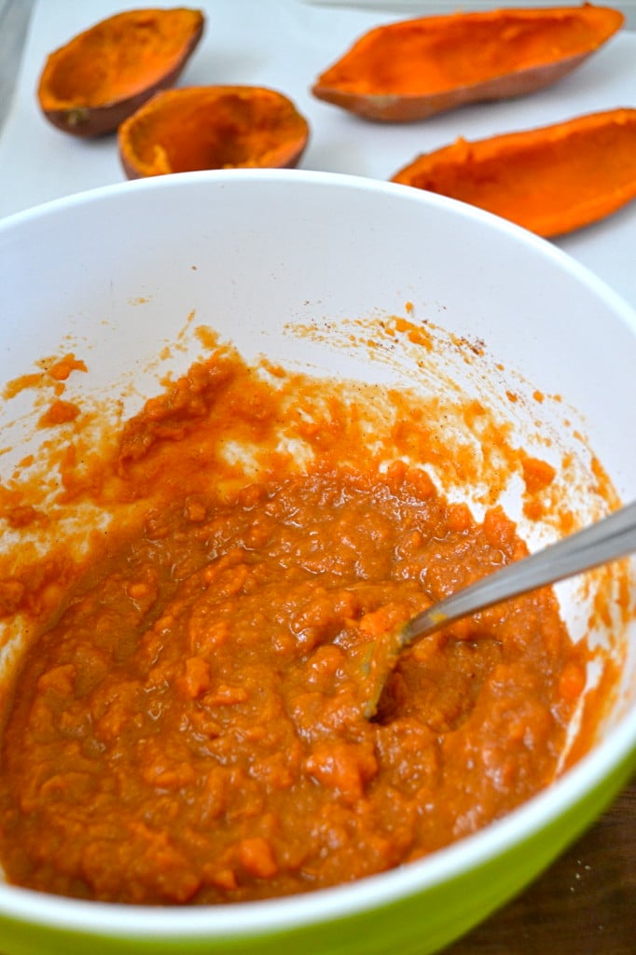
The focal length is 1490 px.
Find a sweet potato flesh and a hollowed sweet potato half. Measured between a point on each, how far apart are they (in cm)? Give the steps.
Sweet potato flesh: at (466, 48), depth ≈ 81.7 cm
Hollowed sweet potato half: at (212, 131), depth ≈ 78.5 cm
Offset in the image plane ≈ 14.7 cm
Depth offset = 81.7 - 78.5 = 3.2 cm
Distance = √(offset in the image plane² + depth offset²) = √(14.7² + 3.2²) = 15.0 cm
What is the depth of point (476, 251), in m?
0.592
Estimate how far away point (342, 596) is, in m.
0.606
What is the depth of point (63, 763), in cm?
58.0
